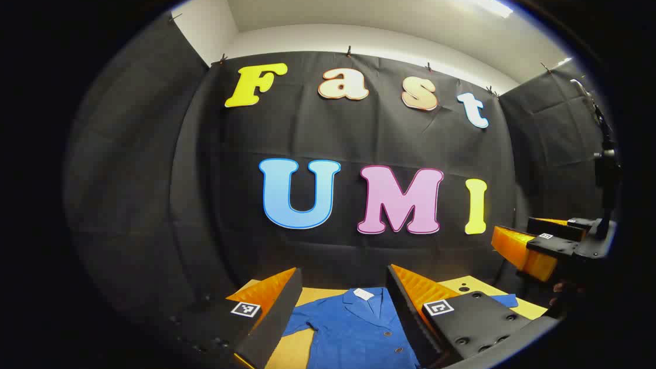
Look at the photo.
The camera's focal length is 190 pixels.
The point at (197, 203) or the point at (483, 157): which one is nearer the camera?
the point at (483, 157)
What's the depth to the point at (473, 165) in millimetres?
about 653 mm
Give the 3D distance separating the point at (298, 259) and the point at (307, 101). In millimetres, please.
about 765 mm
Please compute the straight-line distance between the point at (473, 165) and the point at (434, 88). In millimetres, please.
about 477 mm
How far from the camera would you say the point at (298, 259) is in millimetres?
about 712 mm
I want to know how far the point at (307, 101) is from the camera. In millimetres, please.
about 745 mm
